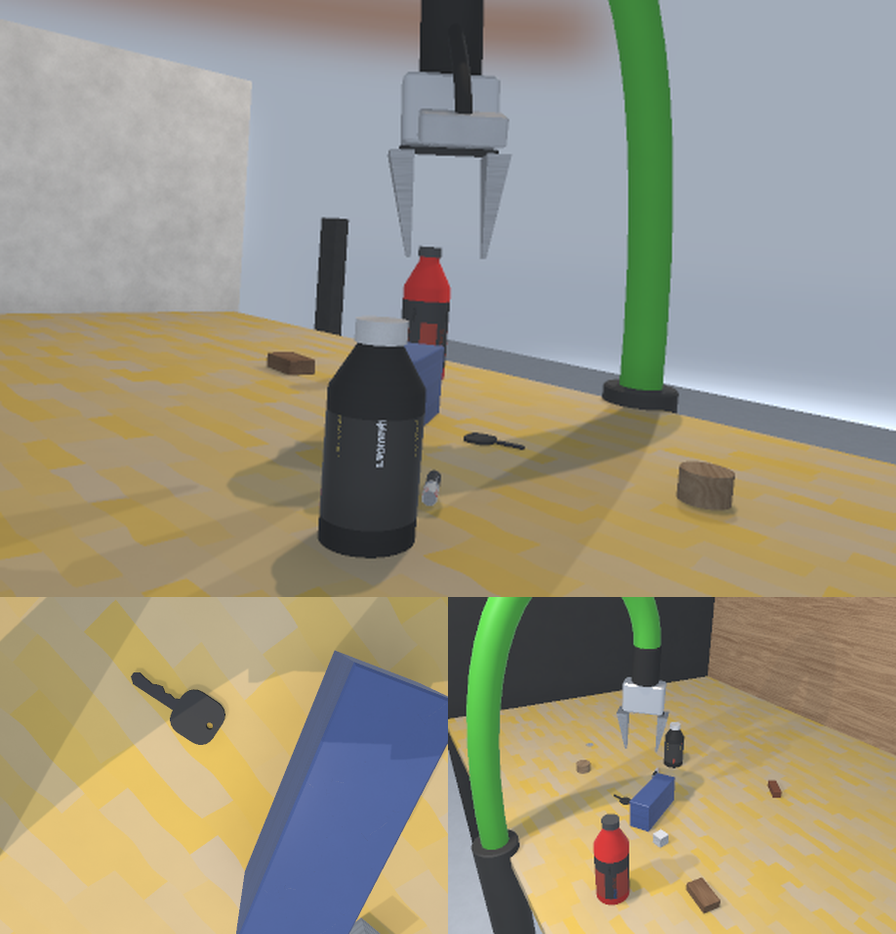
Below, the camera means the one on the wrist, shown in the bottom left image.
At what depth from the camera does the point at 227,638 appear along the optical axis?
0.800ft

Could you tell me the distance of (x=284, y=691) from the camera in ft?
0.816

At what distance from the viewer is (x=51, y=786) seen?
283 millimetres

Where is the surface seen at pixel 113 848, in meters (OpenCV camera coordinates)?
(-0.069, 0.052, 0.292)

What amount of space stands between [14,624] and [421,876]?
0.276 m

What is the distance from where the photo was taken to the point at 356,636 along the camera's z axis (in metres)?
0.235

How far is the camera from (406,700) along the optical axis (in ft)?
0.573

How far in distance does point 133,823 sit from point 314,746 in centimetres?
13.6

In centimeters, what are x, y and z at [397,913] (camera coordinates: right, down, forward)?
(11.1, 9.4, 28.3)

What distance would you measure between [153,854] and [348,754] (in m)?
0.154

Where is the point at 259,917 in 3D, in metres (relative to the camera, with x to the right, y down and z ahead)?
(0.017, 0.071, 0.213)

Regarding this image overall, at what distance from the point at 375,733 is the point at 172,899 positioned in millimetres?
181

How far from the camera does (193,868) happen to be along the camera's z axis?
290mm

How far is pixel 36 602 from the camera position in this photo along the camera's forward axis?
0.822ft

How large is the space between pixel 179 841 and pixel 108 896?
0.208ft

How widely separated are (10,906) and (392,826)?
256 millimetres

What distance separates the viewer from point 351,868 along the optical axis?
0.200 m

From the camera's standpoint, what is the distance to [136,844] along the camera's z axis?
289mm
